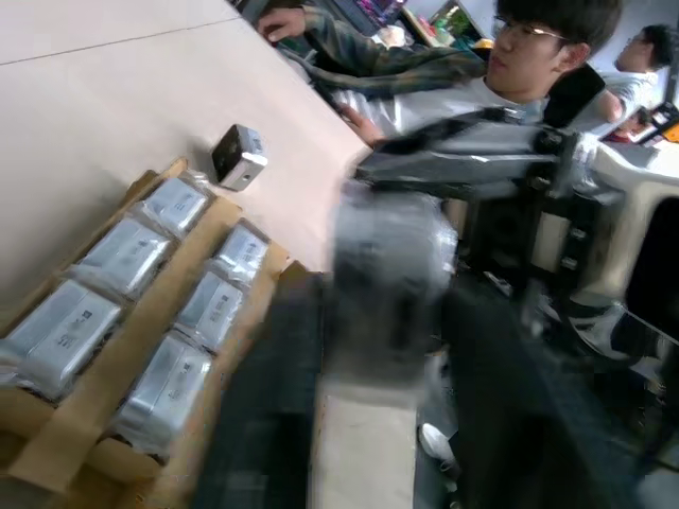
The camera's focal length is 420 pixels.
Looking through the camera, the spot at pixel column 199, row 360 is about 193 mm away.
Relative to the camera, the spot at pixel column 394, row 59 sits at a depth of 1106 mm.
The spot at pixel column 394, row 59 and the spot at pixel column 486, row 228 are 1099 mm apart.
